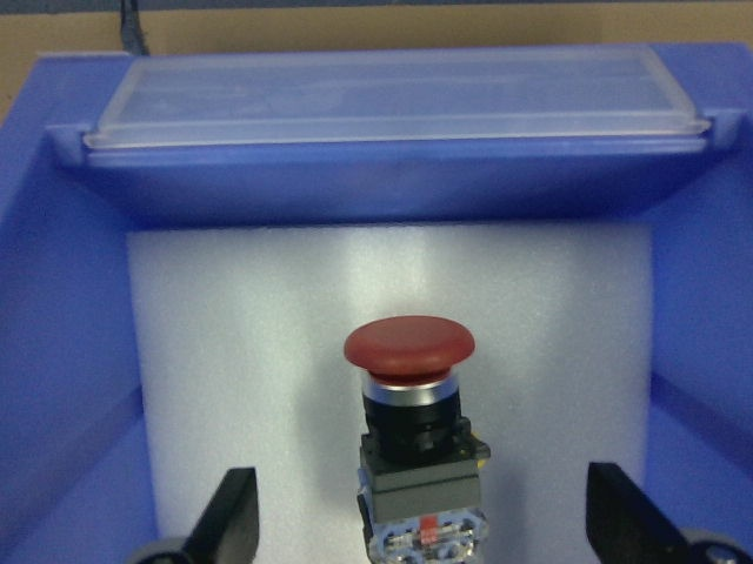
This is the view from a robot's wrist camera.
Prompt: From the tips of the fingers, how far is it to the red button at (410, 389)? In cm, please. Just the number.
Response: 2.7

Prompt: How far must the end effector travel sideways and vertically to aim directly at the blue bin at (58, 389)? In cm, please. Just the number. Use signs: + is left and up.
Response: (9.2, 3.3)

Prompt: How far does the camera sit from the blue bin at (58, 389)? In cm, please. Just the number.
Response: 13.6

